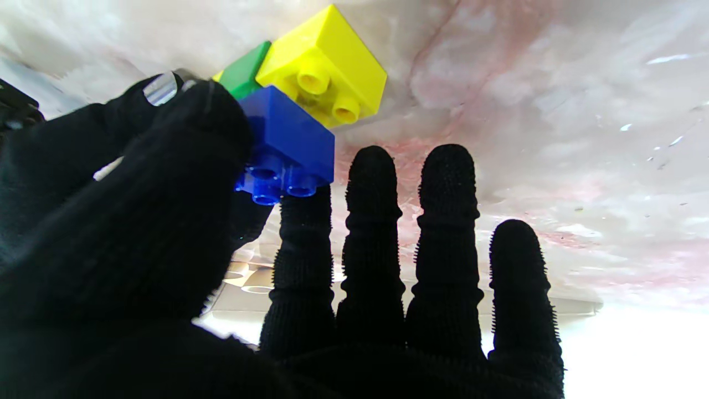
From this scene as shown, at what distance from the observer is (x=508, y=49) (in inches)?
3.79

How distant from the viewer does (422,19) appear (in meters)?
0.093

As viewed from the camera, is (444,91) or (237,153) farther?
(444,91)

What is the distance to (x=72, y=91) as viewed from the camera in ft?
0.567

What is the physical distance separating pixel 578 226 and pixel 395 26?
0.596 ft

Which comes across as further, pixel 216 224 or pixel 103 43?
pixel 103 43

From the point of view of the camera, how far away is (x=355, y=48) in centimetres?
10.0

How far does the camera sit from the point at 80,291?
45mm

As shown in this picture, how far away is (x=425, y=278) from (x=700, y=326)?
0.420 m

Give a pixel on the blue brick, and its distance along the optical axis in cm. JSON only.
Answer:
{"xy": [291, 141], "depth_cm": 9.8}

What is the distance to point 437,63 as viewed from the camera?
0.349 ft

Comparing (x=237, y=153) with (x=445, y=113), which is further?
(x=445, y=113)

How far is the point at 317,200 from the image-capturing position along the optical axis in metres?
0.129

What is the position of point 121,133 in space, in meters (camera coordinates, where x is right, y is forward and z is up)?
(-0.098, 0.124, 0.029)

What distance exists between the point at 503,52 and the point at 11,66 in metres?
0.247

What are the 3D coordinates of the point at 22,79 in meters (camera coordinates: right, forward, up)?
(-0.195, 0.172, 0.072)

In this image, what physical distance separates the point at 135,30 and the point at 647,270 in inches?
14.63

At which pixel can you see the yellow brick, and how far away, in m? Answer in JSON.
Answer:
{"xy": [324, 66], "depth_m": 0.092}

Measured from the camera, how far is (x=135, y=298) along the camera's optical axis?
0.049 meters
